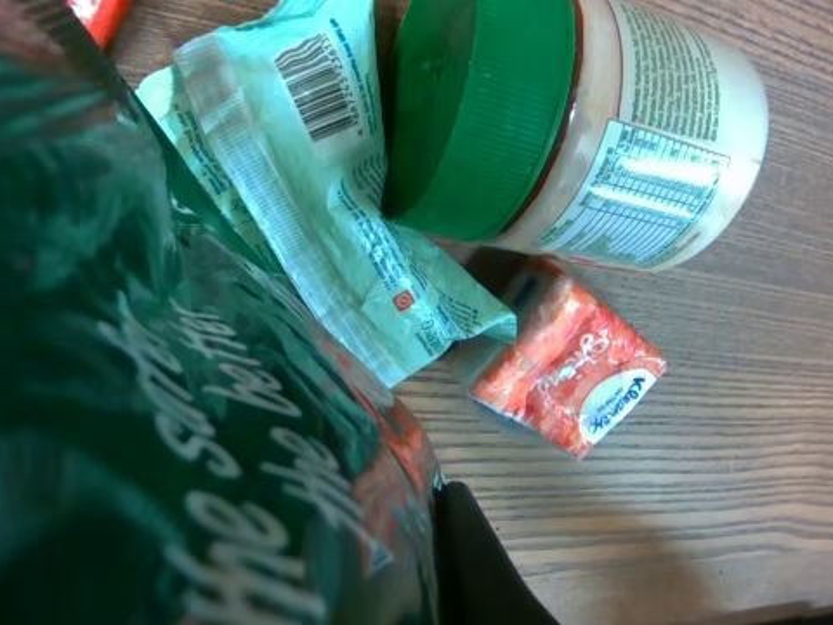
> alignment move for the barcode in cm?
left: 2.4, then up: 6.7
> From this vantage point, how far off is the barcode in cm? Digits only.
12.9
